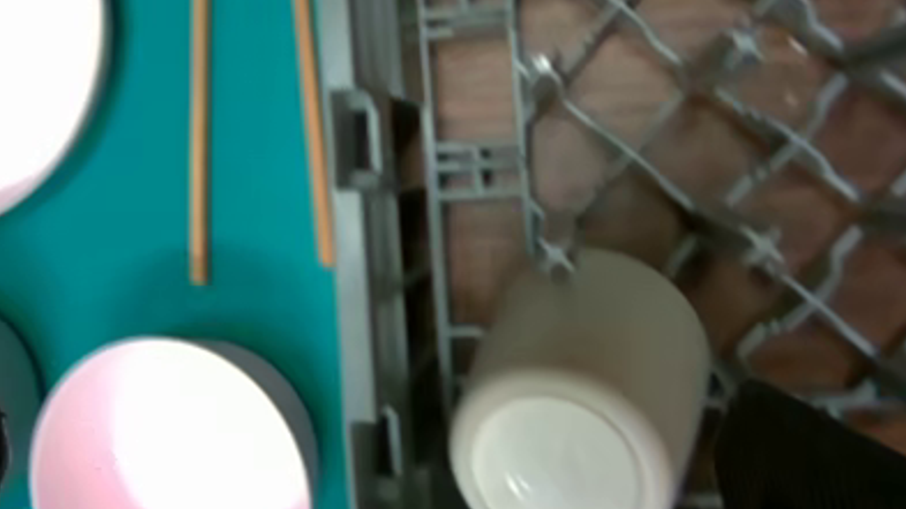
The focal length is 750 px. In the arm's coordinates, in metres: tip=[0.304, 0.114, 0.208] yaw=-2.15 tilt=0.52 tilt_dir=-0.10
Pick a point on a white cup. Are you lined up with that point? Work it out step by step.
White cup: pixel (577, 420)
Where the gripper would land: (496, 247)
Offset right in the picture ≈ 0.029 m
Offset up in the picture ≈ -0.030 m
Picture right, in the arm's axes = (cos(yaw), sin(yaw)) = (cos(-2.15), sin(-2.15)) = (-0.547, -0.837)
Picture up, in the arm's axes = (-sin(yaw), cos(yaw)) = (0.837, -0.547)
Move = offset right * picture right + offset up * picture up = 0.029 * (-0.547, -0.837) + (-0.030) * (0.837, -0.547) = (-0.041, -0.008) m
Goal = tip + move = (0.304, 0.114) + (-0.041, -0.008) = (0.263, 0.106) m
Length of the move = sqrt((-0.041)^2 + (-0.008)^2) = 0.042 m
Lined up (within 0.02 m)? 0.042 >= 0.02, so no
